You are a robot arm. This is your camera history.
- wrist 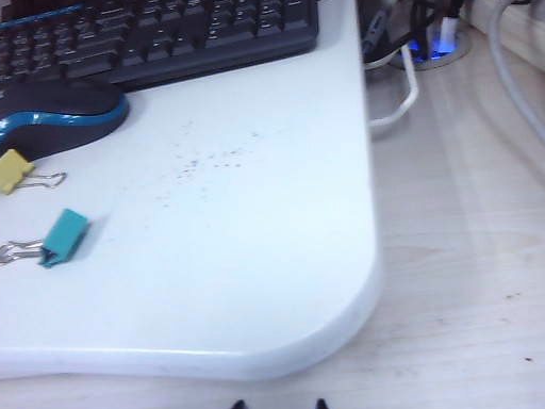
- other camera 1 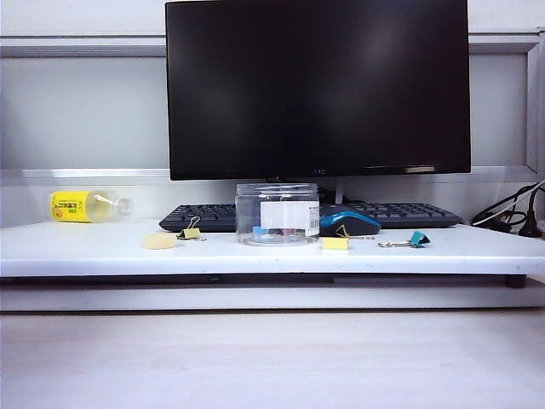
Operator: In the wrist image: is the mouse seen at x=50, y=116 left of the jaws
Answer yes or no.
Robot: Yes
